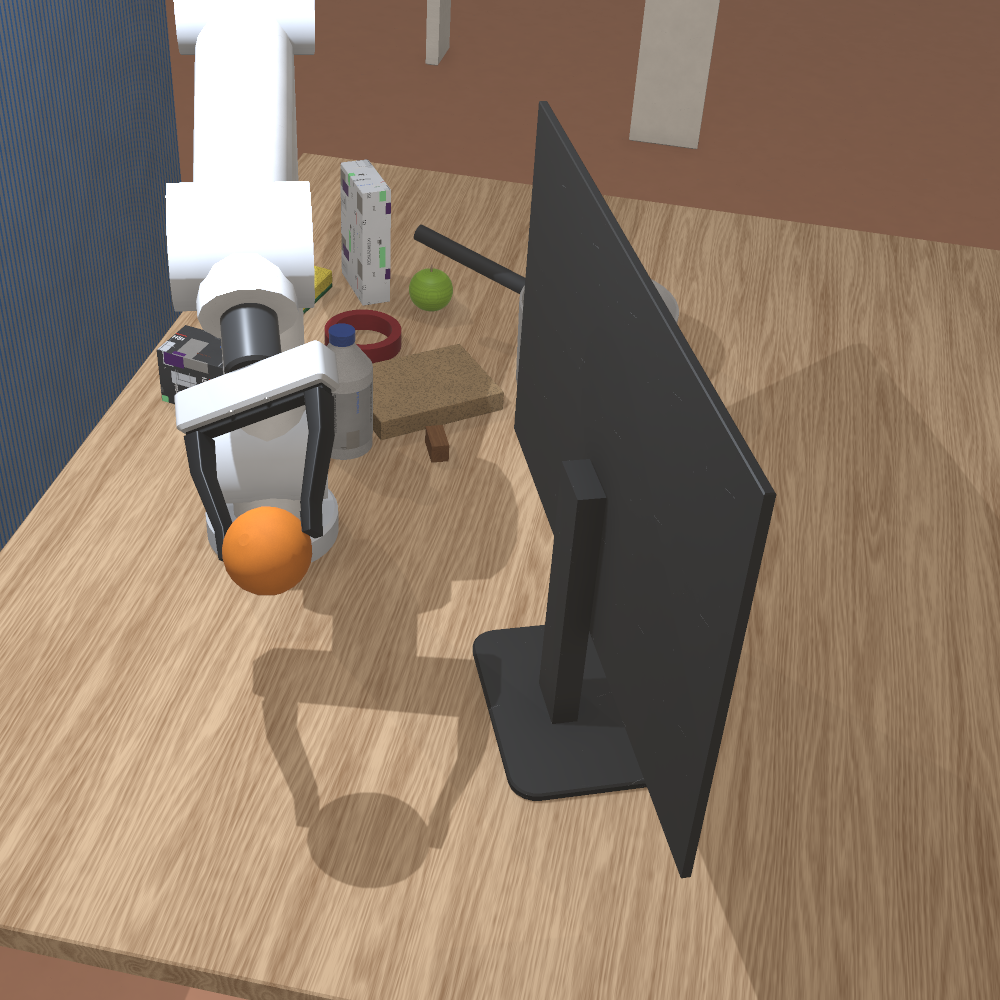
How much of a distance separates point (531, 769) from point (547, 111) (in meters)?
0.60

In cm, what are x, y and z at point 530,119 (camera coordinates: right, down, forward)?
(9.5, -118.6, 440.1)

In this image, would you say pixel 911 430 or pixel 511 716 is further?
pixel 911 430

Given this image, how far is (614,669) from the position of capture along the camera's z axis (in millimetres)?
1204

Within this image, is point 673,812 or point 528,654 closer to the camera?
point 673,812

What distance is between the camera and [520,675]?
138.8 cm

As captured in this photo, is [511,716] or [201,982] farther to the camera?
[511,716]

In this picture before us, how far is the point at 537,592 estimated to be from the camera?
4.925ft

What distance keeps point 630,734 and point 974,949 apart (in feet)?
1.11

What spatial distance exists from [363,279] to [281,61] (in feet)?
2.36

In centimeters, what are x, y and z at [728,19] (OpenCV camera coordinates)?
(84.7, -178.2, 523.3)

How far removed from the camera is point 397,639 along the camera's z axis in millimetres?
1433

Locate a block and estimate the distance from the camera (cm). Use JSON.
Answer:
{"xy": [437, 443], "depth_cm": 166.4}

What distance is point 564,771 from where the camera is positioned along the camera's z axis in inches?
50.93

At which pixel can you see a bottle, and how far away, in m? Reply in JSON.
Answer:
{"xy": [351, 395], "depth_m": 1.614}

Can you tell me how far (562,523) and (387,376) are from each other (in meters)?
0.59

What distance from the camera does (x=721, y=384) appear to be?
184.4 cm

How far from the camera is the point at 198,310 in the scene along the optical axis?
1167 mm

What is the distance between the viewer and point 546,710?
1.35 metres
